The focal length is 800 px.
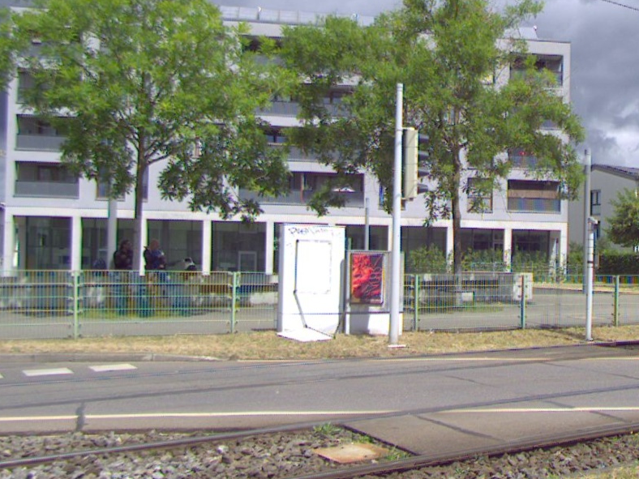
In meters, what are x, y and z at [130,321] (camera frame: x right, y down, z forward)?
(-3.33, 1.42, 15.00)

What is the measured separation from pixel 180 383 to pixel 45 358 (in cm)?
283

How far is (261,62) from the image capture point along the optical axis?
18431 mm

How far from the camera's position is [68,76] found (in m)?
15.7

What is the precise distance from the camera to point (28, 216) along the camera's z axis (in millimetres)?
55956

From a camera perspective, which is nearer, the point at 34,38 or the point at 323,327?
the point at 323,327

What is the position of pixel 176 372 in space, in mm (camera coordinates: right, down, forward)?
(-1549, 1417, 9169)

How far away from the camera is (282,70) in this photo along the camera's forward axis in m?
18.2

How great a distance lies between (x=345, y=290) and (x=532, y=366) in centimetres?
537

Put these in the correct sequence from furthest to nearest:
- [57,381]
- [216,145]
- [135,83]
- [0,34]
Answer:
1. [216,145]
2. [135,83]
3. [0,34]
4. [57,381]

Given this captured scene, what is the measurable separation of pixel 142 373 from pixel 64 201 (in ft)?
149

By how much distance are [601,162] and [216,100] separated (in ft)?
191

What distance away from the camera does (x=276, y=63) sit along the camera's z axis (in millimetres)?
18011

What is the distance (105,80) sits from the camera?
15946 millimetres

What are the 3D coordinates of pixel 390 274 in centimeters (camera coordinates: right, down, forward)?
(118, 55, 1296)

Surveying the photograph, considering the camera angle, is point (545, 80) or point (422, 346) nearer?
point (422, 346)

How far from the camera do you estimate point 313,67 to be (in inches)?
745

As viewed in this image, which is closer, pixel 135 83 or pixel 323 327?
pixel 323 327

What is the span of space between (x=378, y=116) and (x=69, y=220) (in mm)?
38364

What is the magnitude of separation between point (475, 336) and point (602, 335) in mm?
2243

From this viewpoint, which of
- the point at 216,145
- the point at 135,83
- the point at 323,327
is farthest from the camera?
the point at 216,145

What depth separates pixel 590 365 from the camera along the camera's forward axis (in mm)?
9492

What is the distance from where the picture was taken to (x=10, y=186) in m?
52.5
